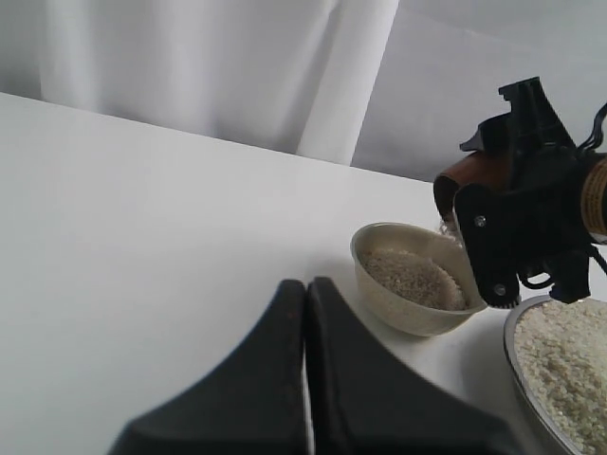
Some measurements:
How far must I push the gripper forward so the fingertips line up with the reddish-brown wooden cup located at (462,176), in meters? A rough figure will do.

Something like 0.21 m.

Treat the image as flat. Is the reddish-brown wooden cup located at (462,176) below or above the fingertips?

The reddish-brown wooden cup located at (462,176) appears above the fingertips in the image.

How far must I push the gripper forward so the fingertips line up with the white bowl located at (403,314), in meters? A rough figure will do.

Something like 0.21 m.

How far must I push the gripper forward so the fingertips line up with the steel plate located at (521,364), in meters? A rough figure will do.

Something like 0.18 m.

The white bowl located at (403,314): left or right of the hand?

Right, no doubt.

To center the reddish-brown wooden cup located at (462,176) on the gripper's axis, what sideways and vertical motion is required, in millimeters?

Go 110 mm to the right and 23 mm down.

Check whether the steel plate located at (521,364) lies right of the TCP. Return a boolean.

True

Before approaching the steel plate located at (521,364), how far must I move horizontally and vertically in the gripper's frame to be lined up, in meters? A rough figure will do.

The in-plane displacement from the gripper axis to the steel plate located at (521,364) amounts to 0.16 m to the right and 0.16 m down.

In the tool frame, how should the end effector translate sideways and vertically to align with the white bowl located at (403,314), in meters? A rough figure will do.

The alignment correction needed for the white bowl located at (403,314) in the end effector's frame is 0.08 m to the right and 0.14 m down.

